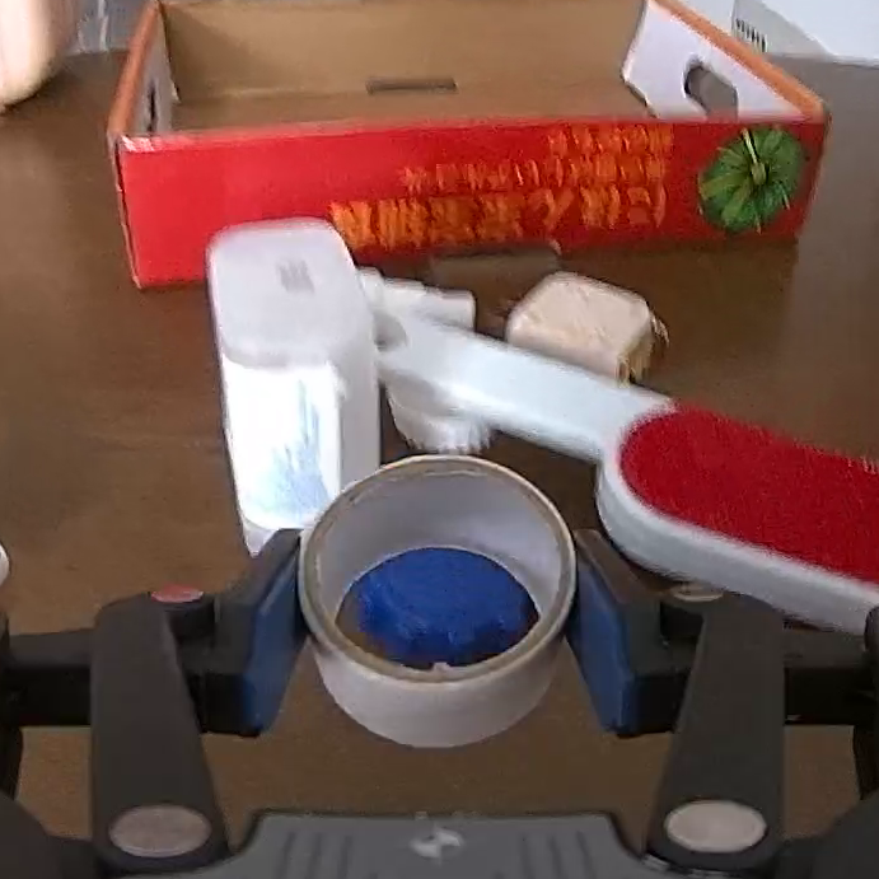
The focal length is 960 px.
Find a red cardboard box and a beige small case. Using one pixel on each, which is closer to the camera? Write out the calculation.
Red cardboard box: at (690, 135), depth ≈ 41.4 cm
Beige small case: at (590, 325), depth ≈ 33.7 cm
Comparison: 33.7 < 41.4
Answer: beige small case
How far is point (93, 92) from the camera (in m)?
0.607
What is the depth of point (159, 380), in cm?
35.4
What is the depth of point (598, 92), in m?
0.624
